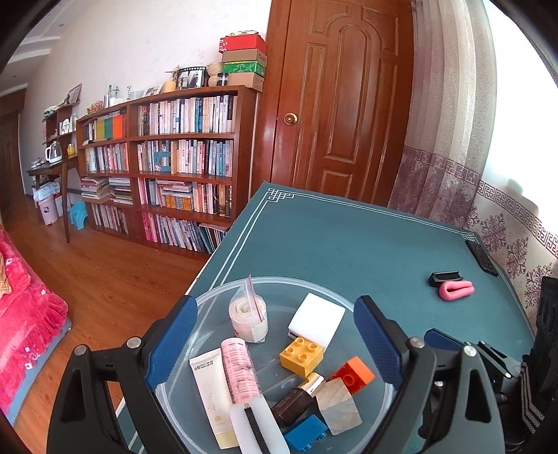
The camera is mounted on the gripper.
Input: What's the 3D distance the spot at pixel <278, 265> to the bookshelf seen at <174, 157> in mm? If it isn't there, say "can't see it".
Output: 1134
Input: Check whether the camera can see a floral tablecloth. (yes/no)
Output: No
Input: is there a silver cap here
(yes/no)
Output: Yes
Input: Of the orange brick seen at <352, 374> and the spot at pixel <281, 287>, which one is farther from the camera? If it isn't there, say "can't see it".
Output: spot at pixel <281, 287>
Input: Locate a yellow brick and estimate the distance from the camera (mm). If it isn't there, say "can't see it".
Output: <301, 354>, 177mm
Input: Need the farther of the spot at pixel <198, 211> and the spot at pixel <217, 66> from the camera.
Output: spot at pixel <198, 211>
